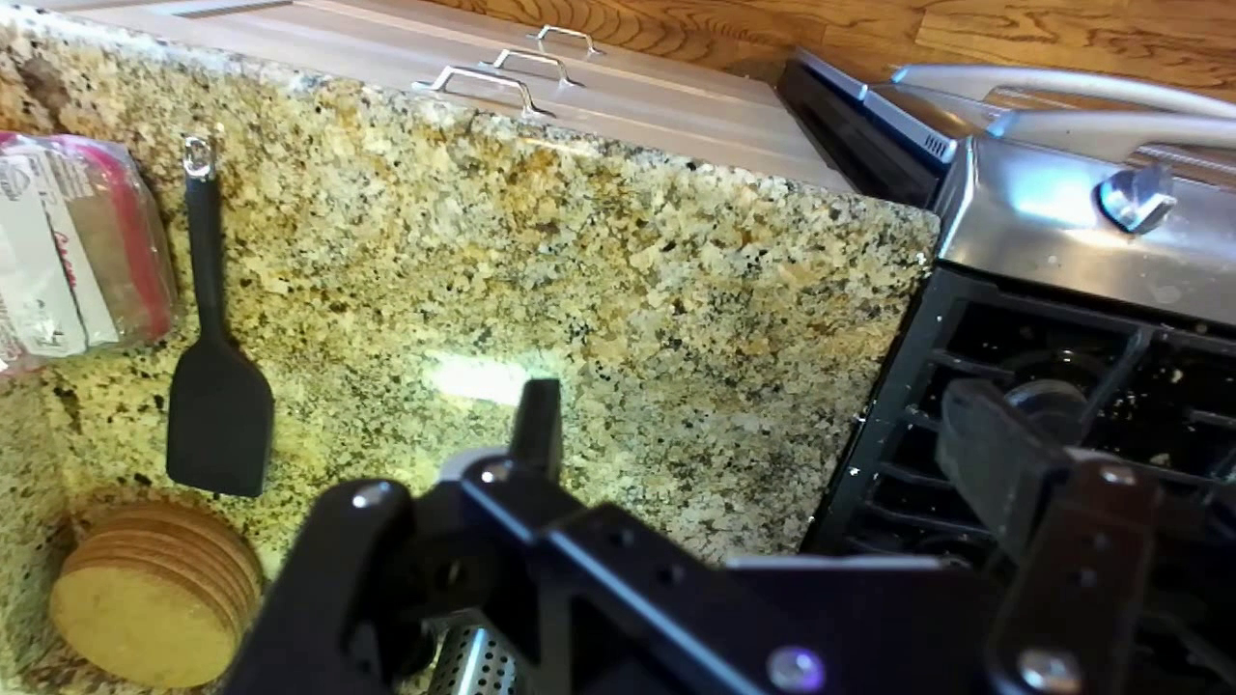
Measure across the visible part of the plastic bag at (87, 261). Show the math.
Physical size ≈ 16.5 cm
Endpoints: (87, 139), (87, 349)
Size in pixels = 349 − 139 = 210 px
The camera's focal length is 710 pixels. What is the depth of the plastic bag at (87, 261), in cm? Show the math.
Distance from the camera = focal length × physical size ÷ size in pixels = 710 × 16.5 ÷ 210 = 55.8 cm
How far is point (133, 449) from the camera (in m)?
0.707
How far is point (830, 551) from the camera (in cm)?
69.1
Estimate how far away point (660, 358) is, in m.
0.622
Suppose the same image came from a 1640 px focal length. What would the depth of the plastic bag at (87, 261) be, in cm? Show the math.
Distance from the camera = focal length × physical size ÷ size in pixels = 1640 × 16.5 ÷ 210 = 128.9 cm
